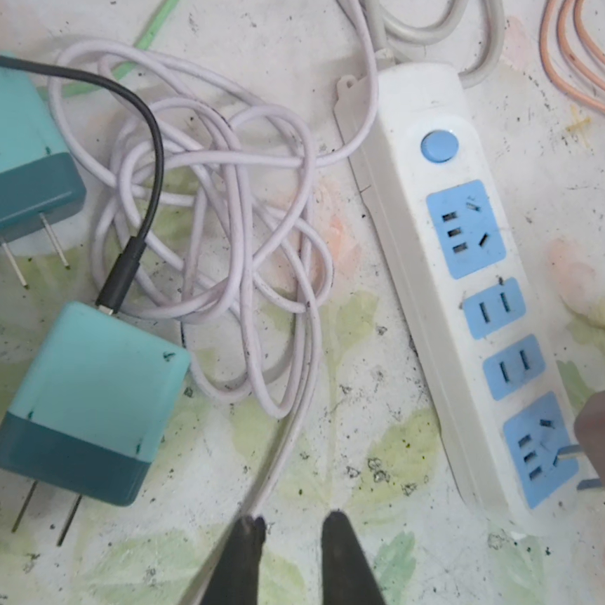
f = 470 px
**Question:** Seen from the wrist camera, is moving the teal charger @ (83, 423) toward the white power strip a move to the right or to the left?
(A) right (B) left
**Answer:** (A)

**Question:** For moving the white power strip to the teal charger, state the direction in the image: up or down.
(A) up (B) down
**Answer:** (B)

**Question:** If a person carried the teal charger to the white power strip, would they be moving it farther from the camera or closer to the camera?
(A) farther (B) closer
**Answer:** (A)

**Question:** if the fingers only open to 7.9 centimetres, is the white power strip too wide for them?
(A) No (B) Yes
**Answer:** (A)

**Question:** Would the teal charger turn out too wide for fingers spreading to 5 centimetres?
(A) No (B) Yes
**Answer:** (A)

